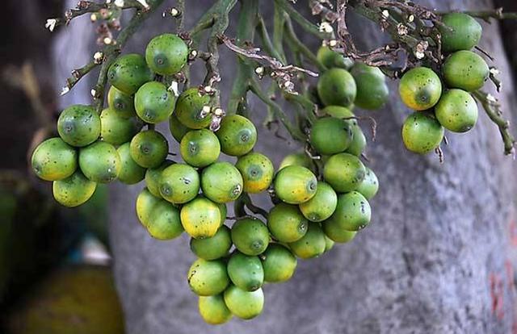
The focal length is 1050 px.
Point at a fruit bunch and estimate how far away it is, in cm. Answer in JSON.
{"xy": [444, 87], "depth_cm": 105.0}
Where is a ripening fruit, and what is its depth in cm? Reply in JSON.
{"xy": [369, 86], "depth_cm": 122.7}
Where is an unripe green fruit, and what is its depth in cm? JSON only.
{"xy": [129, 73], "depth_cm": 103.4}
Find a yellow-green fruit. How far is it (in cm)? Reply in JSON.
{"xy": [54, 160], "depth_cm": 101.1}
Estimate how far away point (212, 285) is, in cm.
108.9
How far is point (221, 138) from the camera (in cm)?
105.0
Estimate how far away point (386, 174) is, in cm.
143.3
